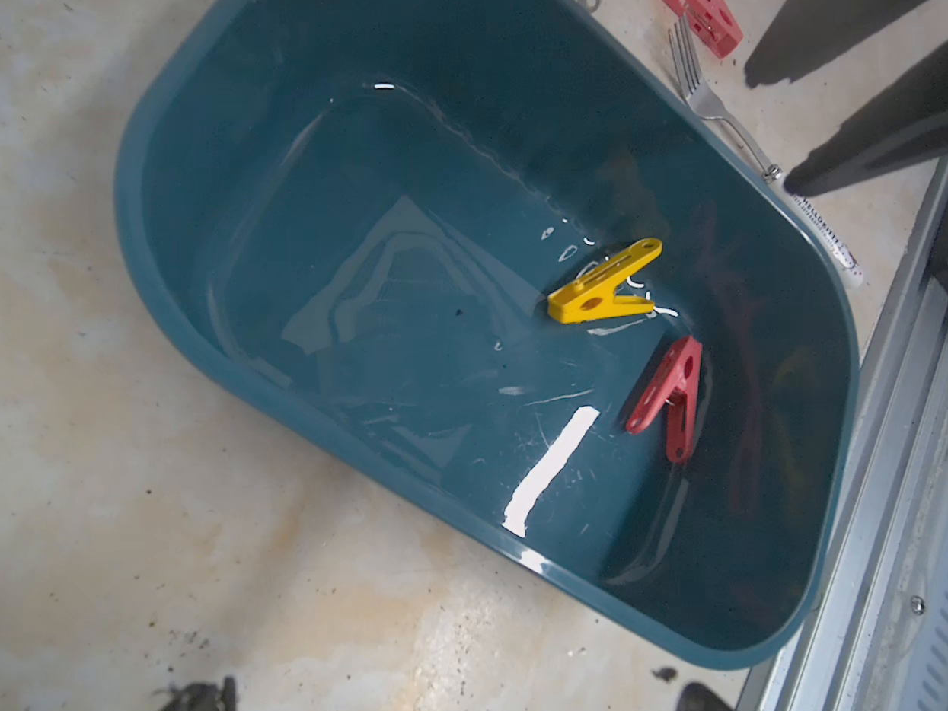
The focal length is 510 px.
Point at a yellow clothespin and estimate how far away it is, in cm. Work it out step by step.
Pixel: (588, 300)
Endpoints: (598, 266), (628, 315)
Size in pixels = sqrt((628 - 598)**2 + (315 - 266)**2) = 57 px
Actual size ~ 2.6 cm
Distance from the camera = focal length * actual size / size in pixels = 510 * 2.6 / 57 = 23.3 cm
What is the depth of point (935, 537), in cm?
30.8
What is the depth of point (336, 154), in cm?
19.4
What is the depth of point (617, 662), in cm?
21.5
